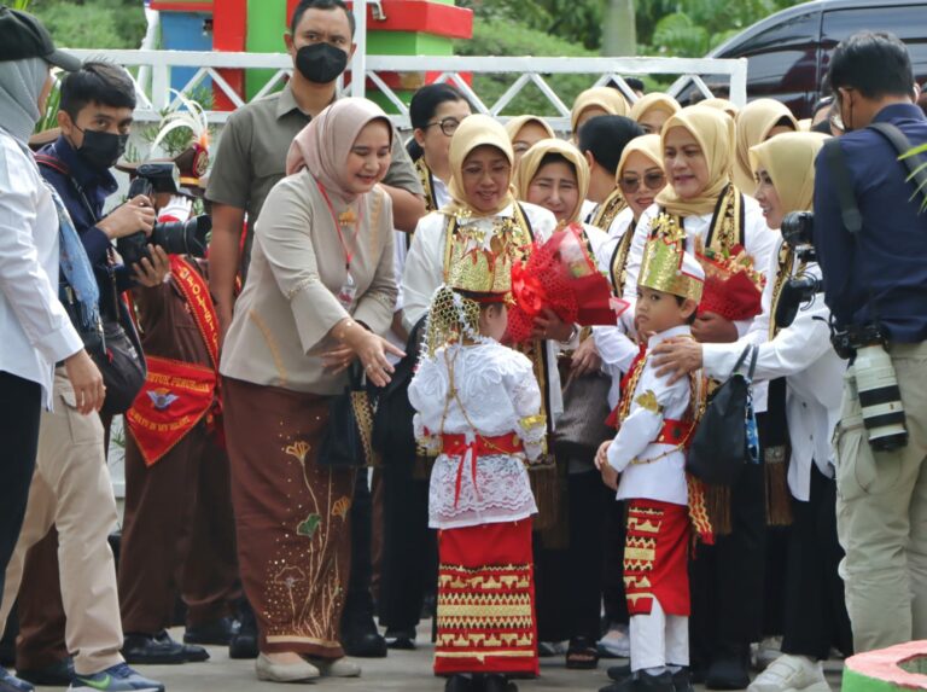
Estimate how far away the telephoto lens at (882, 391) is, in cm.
970.0
